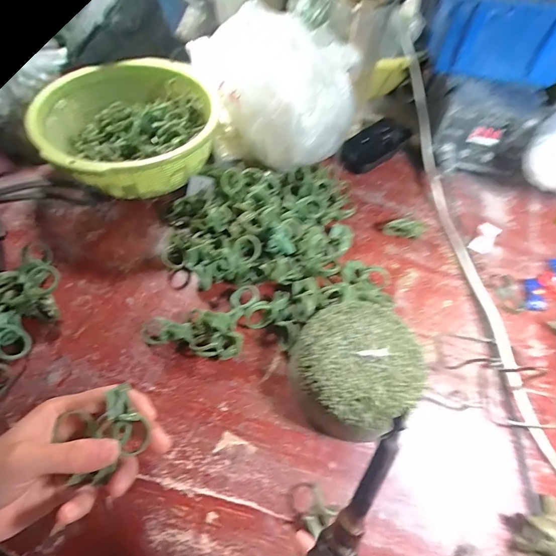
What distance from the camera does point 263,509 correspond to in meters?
0.244

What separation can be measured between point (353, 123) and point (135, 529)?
509 millimetres

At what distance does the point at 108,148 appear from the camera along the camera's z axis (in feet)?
1.204

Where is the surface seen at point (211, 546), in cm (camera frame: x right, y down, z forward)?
(-4.6, 18.6, 23.1)

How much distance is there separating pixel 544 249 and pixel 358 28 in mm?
322

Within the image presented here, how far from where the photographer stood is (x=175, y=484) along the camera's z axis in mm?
250

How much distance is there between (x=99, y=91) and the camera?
1.378ft

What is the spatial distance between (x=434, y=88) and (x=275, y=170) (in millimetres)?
292

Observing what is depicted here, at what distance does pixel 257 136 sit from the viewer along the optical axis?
1.249 ft

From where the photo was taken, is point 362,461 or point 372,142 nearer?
point 362,461

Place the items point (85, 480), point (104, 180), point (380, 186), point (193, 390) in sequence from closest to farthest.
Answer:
point (85, 480)
point (193, 390)
point (104, 180)
point (380, 186)

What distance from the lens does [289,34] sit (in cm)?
39.3

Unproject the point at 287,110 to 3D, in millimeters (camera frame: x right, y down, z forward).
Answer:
(10, -170, 340)

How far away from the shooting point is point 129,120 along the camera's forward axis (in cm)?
37.7

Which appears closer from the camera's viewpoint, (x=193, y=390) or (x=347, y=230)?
(x=193, y=390)

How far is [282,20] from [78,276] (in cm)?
35.4

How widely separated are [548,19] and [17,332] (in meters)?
0.620

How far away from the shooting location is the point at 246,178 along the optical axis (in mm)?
386

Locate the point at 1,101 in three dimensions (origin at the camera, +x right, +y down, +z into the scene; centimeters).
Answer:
(-31.5, -20.1, 38.1)

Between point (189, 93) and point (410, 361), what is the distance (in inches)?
15.48

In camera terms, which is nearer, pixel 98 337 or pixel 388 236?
pixel 98 337

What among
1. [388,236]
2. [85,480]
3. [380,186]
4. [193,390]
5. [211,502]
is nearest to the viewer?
[85,480]

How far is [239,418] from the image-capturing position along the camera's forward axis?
0.277 metres
